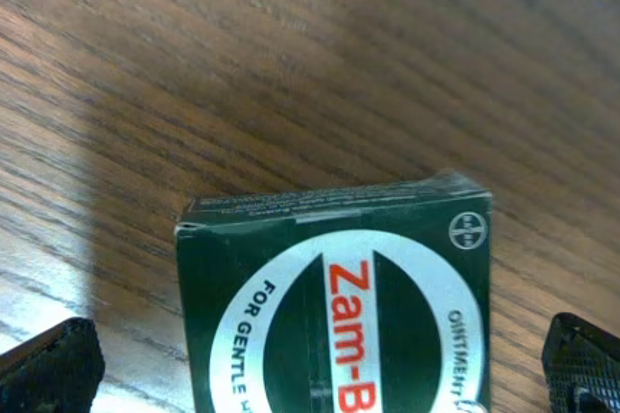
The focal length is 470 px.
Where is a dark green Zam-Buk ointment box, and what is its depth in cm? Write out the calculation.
Pixel: (334, 277)
Edges: (183, 302), (488, 302)
Size in the image = 488 - 183 = 305 px
Real size ~ 6.0 cm
Distance = focal length * real size / size in the image = 470 * 6.0 / 305 = 9.2 cm
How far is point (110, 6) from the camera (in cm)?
10.5
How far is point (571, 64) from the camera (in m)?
0.119
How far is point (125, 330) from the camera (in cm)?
11.3
